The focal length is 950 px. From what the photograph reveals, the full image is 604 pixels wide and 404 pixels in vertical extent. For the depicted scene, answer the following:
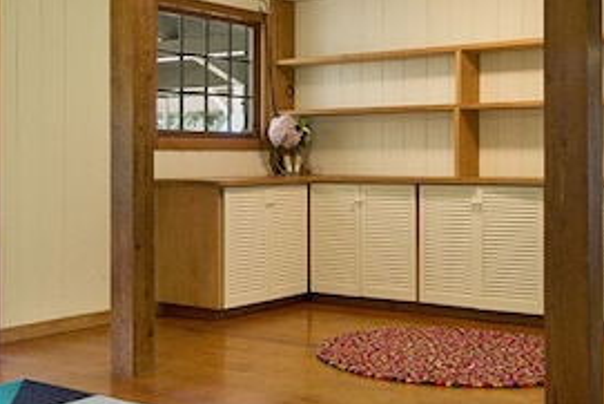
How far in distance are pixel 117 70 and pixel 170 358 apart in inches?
66.7

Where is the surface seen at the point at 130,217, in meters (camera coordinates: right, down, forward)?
(-0.89, 0.08, 4.86)

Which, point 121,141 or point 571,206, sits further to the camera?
point 121,141

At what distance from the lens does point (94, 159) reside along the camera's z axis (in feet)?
21.1

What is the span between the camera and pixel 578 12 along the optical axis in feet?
11.4

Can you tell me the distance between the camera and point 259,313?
7.01m

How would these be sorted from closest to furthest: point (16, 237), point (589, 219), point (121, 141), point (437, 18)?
point (589, 219), point (121, 141), point (16, 237), point (437, 18)

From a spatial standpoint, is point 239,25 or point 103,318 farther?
point 239,25

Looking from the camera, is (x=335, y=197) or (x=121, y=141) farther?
(x=335, y=197)

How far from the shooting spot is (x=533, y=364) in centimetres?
524

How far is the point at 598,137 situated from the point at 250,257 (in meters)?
3.71

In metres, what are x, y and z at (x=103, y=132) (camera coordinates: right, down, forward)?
(-1.38, -0.48, 6.48)

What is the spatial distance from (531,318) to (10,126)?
3663 mm

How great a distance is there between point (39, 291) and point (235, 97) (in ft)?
8.46

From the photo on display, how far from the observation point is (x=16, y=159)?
5846 millimetres

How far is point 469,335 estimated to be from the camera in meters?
6.12

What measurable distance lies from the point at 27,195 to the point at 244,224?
1626mm

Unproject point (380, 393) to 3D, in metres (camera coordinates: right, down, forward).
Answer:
(0.37, 0.92, 4.65)

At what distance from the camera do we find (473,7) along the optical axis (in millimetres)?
7289

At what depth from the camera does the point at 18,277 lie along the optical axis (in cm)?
589

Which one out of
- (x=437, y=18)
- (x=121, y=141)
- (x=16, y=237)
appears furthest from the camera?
(x=437, y=18)

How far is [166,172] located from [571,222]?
412 centimetres

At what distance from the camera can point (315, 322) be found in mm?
6684
